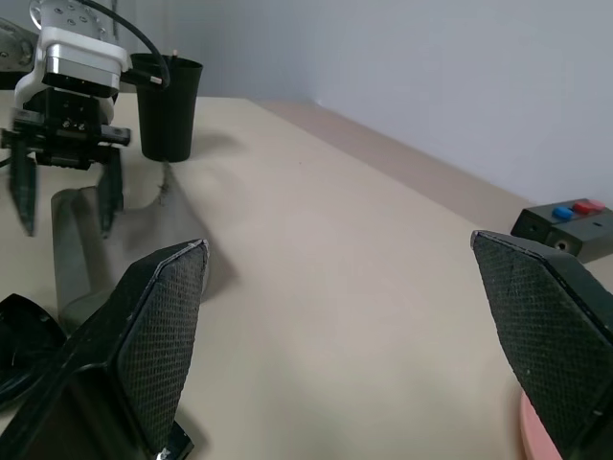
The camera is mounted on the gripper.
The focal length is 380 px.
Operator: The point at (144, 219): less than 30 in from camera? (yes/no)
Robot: yes
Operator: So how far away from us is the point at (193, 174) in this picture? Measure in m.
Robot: 0.463 m
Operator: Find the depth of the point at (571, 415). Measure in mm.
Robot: 64 mm
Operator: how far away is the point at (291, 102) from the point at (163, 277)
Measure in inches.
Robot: 34.8 in
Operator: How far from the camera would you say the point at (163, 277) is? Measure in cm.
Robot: 7.4 cm
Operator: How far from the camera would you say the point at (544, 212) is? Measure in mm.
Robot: 449 mm
